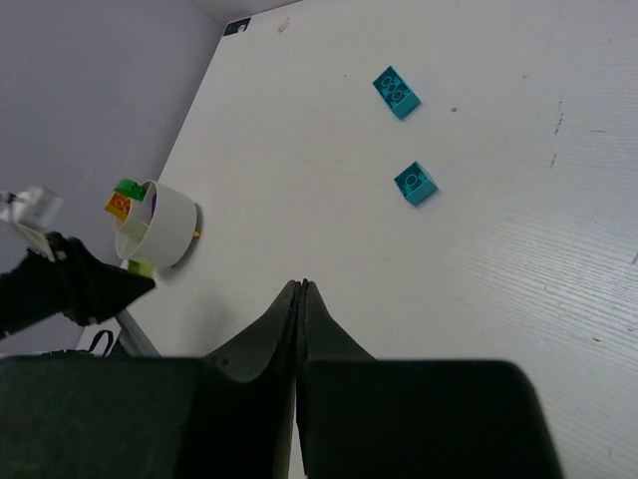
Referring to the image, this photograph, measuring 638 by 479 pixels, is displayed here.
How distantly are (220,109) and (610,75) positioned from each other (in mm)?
683

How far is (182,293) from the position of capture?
0.696 metres

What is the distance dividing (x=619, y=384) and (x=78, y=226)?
0.989 meters

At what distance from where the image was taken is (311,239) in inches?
20.32

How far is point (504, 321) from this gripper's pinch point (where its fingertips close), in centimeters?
24.7

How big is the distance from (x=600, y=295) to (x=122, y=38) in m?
0.978

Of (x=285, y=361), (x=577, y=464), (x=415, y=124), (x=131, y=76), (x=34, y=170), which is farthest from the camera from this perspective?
(x=131, y=76)

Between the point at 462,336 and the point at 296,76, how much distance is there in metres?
0.512

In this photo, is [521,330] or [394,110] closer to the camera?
[521,330]

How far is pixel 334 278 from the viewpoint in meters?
0.469

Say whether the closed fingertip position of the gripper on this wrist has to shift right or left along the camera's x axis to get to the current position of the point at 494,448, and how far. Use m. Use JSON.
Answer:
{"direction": "right", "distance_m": 0.020}

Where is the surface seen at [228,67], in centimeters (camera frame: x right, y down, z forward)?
(-20.1, -39.5, 86.1)

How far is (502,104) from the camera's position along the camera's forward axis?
391 millimetres

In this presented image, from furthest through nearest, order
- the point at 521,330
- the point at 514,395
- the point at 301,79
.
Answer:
the point at 301,79, the point at 521,330, the point at 514,395

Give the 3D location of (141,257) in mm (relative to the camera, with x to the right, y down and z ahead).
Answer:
(-309, 21, 674)

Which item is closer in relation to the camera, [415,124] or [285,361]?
[285,361]

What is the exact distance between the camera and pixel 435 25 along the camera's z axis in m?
0.484

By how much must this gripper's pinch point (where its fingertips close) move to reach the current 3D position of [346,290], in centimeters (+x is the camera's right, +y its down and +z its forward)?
(3.7, 3.6, 30.2)

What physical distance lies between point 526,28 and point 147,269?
72.7 centimetres

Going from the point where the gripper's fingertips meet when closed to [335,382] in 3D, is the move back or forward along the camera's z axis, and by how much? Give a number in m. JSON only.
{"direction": "back", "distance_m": 0.117}

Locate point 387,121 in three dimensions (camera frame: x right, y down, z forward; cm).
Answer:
(8.5, -15.6, 49.0)

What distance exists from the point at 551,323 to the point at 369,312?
0.572 feet

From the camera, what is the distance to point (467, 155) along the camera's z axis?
1.314 feet

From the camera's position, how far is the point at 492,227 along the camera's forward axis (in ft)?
1.181

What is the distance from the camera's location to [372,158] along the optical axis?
488mm

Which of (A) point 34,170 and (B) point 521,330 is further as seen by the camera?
(A) point 34,170

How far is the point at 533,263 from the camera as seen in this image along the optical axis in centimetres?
32.7
